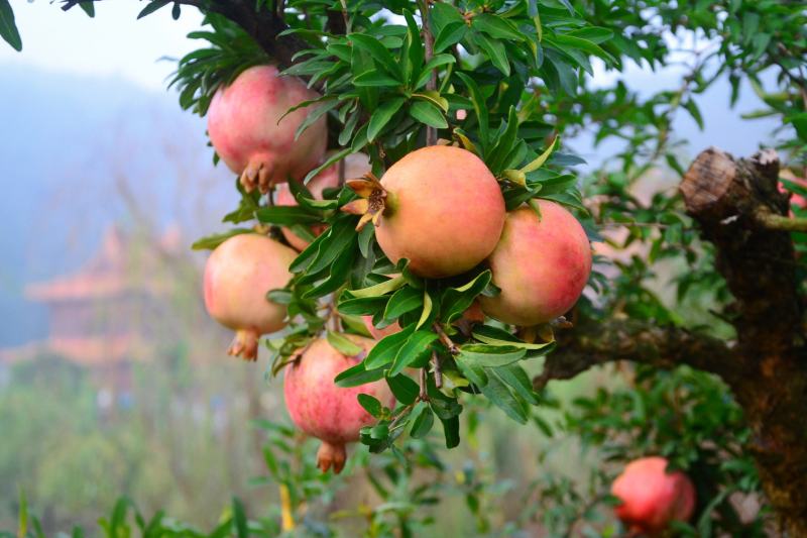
i need the depth for the cluster of pomegranates
I need it in mm. Roughly is fine. Format: JSON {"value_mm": 786}
Give me the direct distance from the cluster of pomegranates @ (407,226) to the ripe pomegranate @ (434,210). I need it in mm. Roughly is fine. Format: JSON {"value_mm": 21}
What distance is the ripe pomegranate @ (434,210) from the camera at? I need it in mm. Roughly is fine. Format: JSON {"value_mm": 780}
In terms of distance from the camera, does the spot at pixel (268,249) exceed the green leaf @ (505,339)? Format: JSON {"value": true}
Are the camera and the spot at pixel (412,237) separated by more than 1000 millimeters? Format: JSON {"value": false}
What's the depth to the spot at pixel (257,118)? I need it in mm. Roughly is fine. Format: JSON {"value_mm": 953}
Is the spot at pixel (411,266) nearer than 1700 millimeters to the camera or not? Format: JSON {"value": true}
